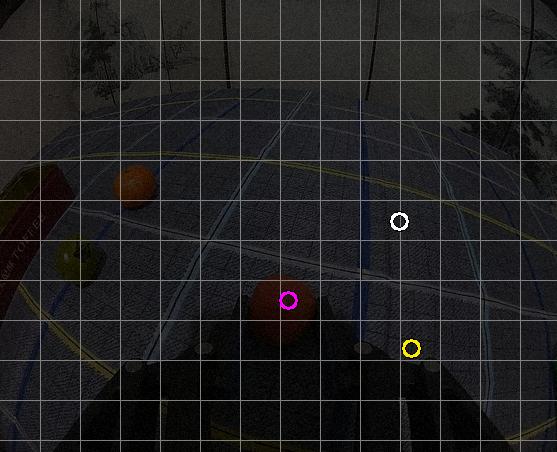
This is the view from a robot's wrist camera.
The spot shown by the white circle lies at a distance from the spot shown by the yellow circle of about 0.102 m.
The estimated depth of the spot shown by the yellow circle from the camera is 0.103 m.
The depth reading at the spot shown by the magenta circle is 0.097 m.
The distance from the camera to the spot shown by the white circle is 0.172 m.
